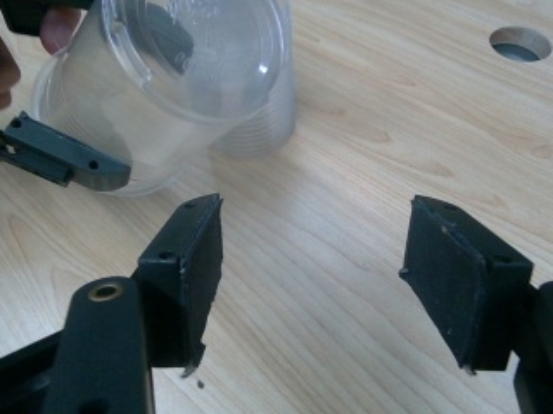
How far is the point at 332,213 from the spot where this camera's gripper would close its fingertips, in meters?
0.14

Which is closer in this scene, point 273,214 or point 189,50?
point 189,50

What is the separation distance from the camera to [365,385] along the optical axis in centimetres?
18.9

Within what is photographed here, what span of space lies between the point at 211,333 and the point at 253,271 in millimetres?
42

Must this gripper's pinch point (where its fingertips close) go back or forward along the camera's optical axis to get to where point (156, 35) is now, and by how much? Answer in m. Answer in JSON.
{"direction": "forward", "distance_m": 0.050}

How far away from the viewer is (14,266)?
0.24 meters

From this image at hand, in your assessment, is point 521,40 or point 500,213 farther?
point 521,40

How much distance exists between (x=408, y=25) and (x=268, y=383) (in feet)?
1.08

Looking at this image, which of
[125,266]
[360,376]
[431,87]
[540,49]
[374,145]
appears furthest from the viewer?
[540,49]

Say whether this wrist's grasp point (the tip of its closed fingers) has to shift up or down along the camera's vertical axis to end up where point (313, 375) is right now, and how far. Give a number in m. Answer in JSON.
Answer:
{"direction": "down", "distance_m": 0.079}

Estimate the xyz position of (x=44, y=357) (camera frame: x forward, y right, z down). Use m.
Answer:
(0.067, -0.042, 0.027)

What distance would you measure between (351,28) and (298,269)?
0.25 meters

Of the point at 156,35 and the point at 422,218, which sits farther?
the point at 156,35

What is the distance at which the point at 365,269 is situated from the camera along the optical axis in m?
0.22

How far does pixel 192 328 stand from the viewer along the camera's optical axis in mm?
77

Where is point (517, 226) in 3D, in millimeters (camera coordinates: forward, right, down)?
(231, 149, 12)

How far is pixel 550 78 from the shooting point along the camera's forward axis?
299 mm

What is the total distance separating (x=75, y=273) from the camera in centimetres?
23.2

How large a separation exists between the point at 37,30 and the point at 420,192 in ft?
0.78

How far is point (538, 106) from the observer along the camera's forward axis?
0.28 metres

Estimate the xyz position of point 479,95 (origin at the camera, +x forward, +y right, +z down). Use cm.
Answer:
(29.3, 16.0, -8.8)

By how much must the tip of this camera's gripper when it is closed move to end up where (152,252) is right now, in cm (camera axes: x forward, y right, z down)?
(-3.8, -3.3, 0.1)

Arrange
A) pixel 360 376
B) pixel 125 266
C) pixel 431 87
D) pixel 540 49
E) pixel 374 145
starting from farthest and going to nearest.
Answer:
pixel 540 49
pixel 431 87
pixel 374 145
pixel 125 266
pixel 360 376

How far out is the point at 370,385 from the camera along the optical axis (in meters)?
0.19

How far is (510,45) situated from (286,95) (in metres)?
0.24

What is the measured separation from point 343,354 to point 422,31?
0.29m

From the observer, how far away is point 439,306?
8.8 cm
